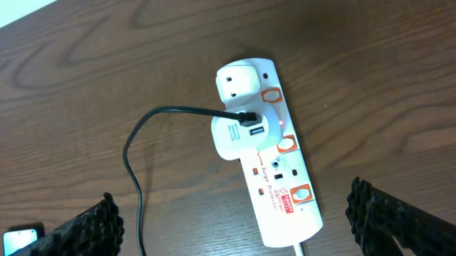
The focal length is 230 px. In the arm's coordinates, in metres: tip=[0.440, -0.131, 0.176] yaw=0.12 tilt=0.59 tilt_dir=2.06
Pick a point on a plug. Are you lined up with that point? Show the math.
Plug: at (238, 138)
Going straight down, the gripper lands at: (261, 176)
Offset right in the picture ≈ -0.019 m
Offset up in the picture ≈ 0.041 m
Picture right, in the arm's axes = (cos(yaw), sin(yaw)) = (cos(0.12), sin(0.12)) = (0.993, 0.120)
Picture up, in the arm's axes = (-sin(yaw), cos(yaw)) = (-0.120, 0.993)
Move = offset right * picture right + offset up * picture up = -0.019 * (0.993, 0.120) + 0.041 * (-0.120, 0.993) = (-0.024, 0.038) m
Target = tip + move = (0.440, -0.131) + (-0.024, 0.038) = (0.416, -0.093) m
Distance to move = sqrt((-0.024)^2 + 0.038^2) = 0.045 m
Lined up (within 0.02 m)? 0.045 >= 0.02, so no
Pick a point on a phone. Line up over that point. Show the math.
Phone: at (18, 238)
Going straight down, the gripper lands at: (261, 176)
Offset right in the picture ≈ -0.375 m
Offset up in the picture ≈ -0.107 m
Picture right, in the arm's axes = (cos(yaw), sin(yaw)) = (cos(0.12), sin(0.12)) = (0.993, 0.120)
Picture up, in the arm's axes = (-sin(yaw), cos(yaw)) = (-0.120, 0.993)
Move = offset right * picture right + offset up * picture up = -0.375 * (0.993, 0.120) + (-0.107) * (-0.120, 0.993) = (-0.360, -0.151) m
Target = tip + move = (0.440, -0.131) + (-0.360, -0.151) = (0.080, -0.282) m
Distance to move = sqrt((-0.360)^2 + (-0.151)^2) = 0.390 m
Lined up to begin with (within 0.02 m)? 0.390 >= 0.02, so no
